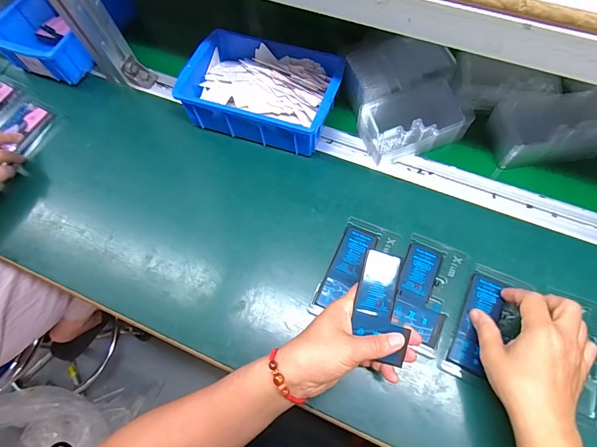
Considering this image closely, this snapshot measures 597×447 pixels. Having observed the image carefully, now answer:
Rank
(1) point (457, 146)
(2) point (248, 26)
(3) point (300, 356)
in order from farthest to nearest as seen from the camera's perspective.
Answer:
(2) point (248, 26)
(1) point (457, 146)
(3) point (300, 356)

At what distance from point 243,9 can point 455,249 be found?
66.8 cm

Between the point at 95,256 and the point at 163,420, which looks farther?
the point at 95,256

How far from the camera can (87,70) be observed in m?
0.586

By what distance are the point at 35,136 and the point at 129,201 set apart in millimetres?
200

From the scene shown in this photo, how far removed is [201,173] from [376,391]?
0.353 m

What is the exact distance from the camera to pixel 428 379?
0.381 m

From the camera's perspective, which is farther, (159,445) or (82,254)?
(82,254)

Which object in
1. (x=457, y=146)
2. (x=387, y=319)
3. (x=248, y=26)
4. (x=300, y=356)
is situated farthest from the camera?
(x=248, y=26)

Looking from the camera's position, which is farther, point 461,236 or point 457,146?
point 457,146

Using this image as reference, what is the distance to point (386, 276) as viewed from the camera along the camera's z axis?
0.360 metres

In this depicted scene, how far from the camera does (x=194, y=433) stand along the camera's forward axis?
33.1 cm

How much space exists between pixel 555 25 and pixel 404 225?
23.9 cm

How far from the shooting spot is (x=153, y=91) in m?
0.573

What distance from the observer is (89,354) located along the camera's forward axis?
1.024m

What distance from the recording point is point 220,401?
13.25 inches

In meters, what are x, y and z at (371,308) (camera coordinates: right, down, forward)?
(0.072, 0.083, 0.351)

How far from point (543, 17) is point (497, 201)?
9.31 inches

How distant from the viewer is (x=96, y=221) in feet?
1.596

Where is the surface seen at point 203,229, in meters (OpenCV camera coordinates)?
(-0.122, 0.008, 0.471)

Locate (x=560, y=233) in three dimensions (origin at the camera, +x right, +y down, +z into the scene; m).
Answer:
(0.326, 0.013, 0.439)

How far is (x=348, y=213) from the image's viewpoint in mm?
454

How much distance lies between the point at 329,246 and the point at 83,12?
0.435 meters
